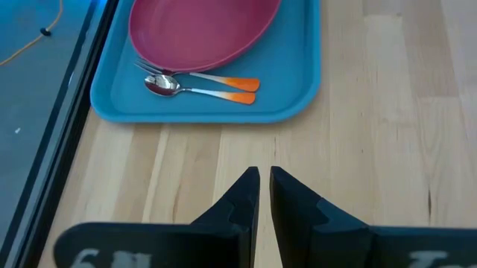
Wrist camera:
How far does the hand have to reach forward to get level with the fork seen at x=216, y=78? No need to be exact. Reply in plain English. 0.27m ahead.
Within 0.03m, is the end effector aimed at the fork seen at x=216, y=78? no
